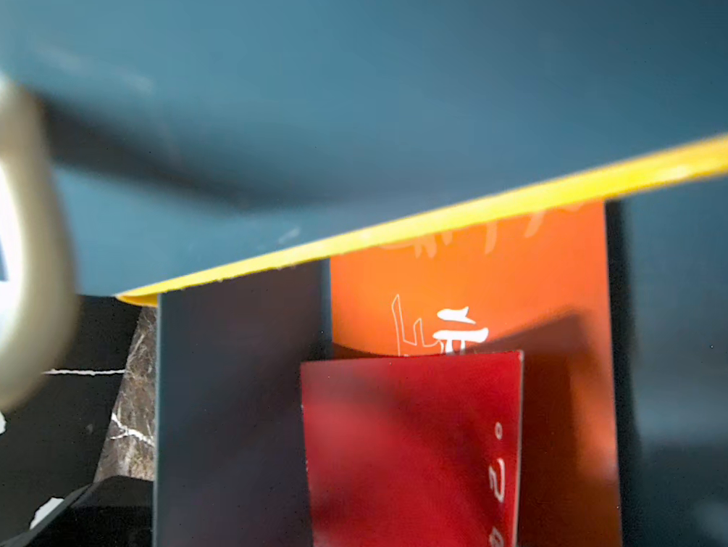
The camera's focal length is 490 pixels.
what is distance between the spot at (40, 76) and the spot at (229, 5)
Measure in meters.
0.021 m.
Please report how much more distance separates the camera from the spot at (71, 422) than from the spot at (11, 96).
(A) 0.521 m
(B) 0.243 m
(C) 2.395 m
(D) 1.117 m
(A) 0.521 m
If I'm looking through this camera, how far away is the spot at (229, 5)?
(A) 0.042 m
(B) 0.062 m
(A) 0.042 m
How much depth separates the spot at (433, 417) from the spot at (95, 352)?
(A) 0.960 m
(B) 0.446 m
(B) 0.446 m
